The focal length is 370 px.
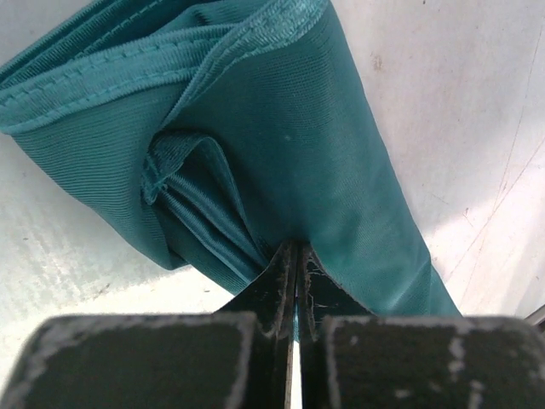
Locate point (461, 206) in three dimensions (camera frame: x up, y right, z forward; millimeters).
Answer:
(-1, 117, 217)

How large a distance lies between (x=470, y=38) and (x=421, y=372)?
0.168m

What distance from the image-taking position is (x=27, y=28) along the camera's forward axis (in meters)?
0.085

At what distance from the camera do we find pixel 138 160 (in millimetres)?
90

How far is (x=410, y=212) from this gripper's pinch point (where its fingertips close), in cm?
7.7

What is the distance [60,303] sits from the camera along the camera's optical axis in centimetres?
11.9

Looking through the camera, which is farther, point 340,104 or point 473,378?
point 340,104

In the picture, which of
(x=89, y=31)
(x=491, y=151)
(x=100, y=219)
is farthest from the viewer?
(x=491, y=151)

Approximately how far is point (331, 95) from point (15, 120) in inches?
2.91

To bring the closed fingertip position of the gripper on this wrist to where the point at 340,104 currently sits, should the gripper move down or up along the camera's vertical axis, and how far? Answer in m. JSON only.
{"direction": "up", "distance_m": 0.047}

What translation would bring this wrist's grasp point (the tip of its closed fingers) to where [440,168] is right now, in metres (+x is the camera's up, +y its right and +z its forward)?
(0.037, 0.078, 0.037)

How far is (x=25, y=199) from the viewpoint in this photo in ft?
0.329

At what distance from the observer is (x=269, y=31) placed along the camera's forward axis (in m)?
0.085

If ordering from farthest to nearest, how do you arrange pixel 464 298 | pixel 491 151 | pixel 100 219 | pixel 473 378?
pixel 464 298
pixel 491 151
pixel 100 219
pixel 473 378

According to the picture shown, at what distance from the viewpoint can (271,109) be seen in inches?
3.96

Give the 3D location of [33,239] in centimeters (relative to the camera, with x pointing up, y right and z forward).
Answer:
(-1.0, -6.6, 10.6)

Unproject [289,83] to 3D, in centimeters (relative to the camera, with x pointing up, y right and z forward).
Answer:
(3.2, 0.5, 9.6)

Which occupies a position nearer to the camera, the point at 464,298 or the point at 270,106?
the point at 270,106

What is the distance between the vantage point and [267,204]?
126 mm

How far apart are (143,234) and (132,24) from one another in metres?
0.054

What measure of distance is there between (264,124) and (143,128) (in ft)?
0.108

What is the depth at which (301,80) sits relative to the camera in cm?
9.6

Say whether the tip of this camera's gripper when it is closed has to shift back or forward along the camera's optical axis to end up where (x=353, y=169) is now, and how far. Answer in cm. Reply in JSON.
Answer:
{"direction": "back", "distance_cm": 2.4}

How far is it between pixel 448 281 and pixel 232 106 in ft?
0.742

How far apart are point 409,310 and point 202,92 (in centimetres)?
19.0

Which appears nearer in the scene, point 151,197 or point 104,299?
point 151,197

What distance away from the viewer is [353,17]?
12.1cm
